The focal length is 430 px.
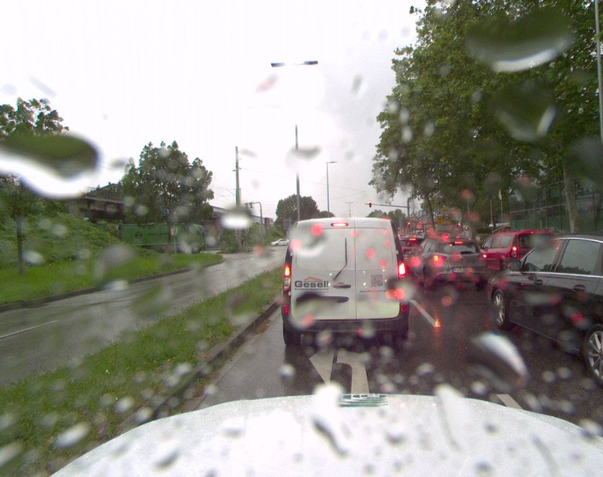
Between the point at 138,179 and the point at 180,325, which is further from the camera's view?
the point at 138,179

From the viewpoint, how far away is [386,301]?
5517 millimetres

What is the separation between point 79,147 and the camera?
20.3 m

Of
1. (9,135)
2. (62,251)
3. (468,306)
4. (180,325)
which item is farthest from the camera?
(62,251)

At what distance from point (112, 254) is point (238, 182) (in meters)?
25.3

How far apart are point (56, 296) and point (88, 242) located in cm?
1890

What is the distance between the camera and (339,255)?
559 cm

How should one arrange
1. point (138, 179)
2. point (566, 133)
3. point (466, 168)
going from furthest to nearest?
point (138, 179), point (466, 168), point (566, 133)

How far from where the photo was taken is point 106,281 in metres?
18.5

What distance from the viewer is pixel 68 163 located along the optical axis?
63.8 ft

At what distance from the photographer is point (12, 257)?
23.9m

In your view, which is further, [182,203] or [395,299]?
[182,203]

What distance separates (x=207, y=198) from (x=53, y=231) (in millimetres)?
10550

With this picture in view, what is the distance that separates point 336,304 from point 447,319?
6.56 metres

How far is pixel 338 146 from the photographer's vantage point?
555 centimetres

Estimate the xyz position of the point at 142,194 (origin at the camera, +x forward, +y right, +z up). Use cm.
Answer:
(3239, -1128, 318)

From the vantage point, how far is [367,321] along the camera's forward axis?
545 cm

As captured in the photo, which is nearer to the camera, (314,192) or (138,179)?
(314,192)

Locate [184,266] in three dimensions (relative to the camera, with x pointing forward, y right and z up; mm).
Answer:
(26172, -6750, -1646)

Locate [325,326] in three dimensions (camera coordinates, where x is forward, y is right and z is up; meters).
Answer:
(5.51, 0.34, -1.11)

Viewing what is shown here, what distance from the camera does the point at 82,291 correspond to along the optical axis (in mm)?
16151

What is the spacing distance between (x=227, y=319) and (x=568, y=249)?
5.08 meters

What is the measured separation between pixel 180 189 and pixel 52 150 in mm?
13493
